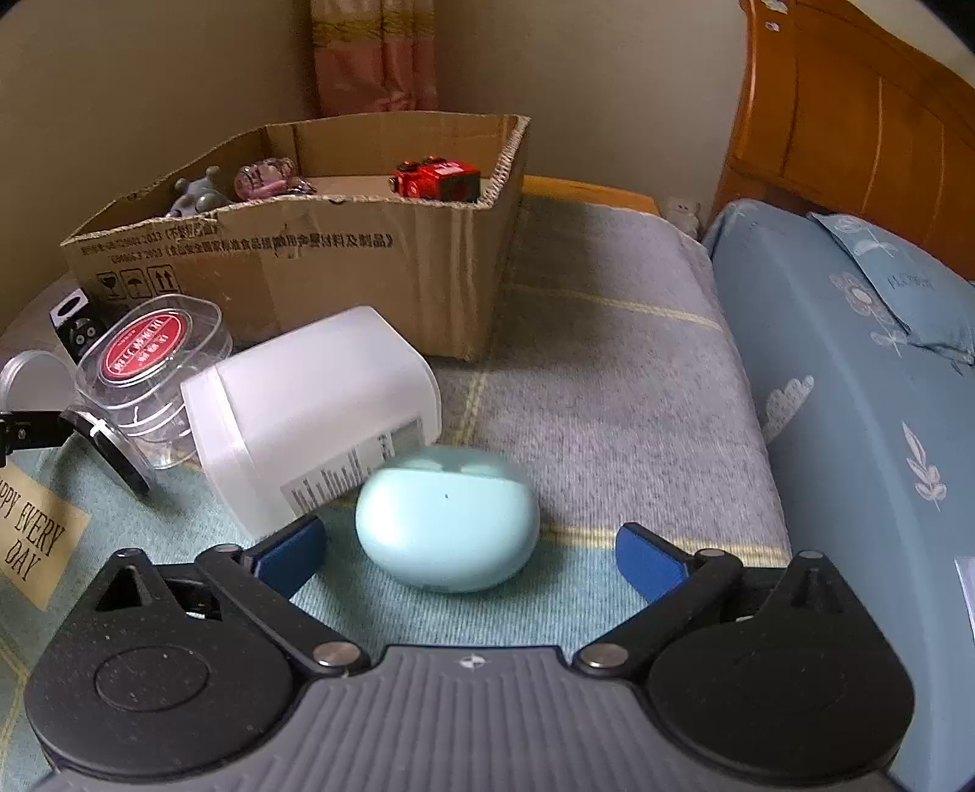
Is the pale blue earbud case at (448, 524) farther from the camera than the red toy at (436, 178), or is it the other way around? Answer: the red toy
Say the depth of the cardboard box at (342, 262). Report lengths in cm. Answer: It's roughly 17.1 centimeters from the lens.
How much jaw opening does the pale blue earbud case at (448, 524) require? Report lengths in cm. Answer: 6.0 centimeters or so.
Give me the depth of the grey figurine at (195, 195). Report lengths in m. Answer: It's roughly 0.235 meters from the lens.
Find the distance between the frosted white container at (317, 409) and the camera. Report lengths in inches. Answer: Around 5.4 inches.
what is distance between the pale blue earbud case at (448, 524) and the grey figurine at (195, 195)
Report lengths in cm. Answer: Close to 27.2 centimeters.
